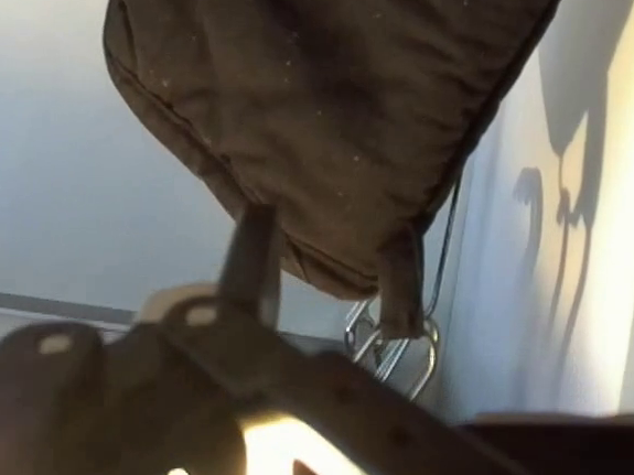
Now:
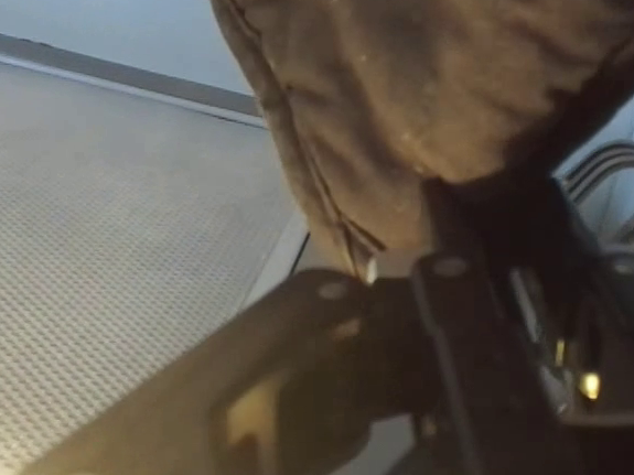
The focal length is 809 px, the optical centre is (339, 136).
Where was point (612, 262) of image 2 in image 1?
on the gripper
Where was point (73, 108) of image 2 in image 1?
out of view
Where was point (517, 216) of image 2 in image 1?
on the gripper
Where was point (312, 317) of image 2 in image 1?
on the gripper
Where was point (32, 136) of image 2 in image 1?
out of view
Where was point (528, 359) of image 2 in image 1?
on the gripper
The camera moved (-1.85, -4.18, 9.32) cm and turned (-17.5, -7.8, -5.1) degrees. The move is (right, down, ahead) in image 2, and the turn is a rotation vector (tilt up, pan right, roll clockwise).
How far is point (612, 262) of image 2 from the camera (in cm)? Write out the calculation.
Same point in image 1: it moves with the camera, so can't triangulate
Depth by eye ≈ 12.6 cm
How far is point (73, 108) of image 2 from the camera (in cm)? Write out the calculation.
Same point in image 1: out of view, so can't triangulate
Depth by eye ≈ 41.8 cm
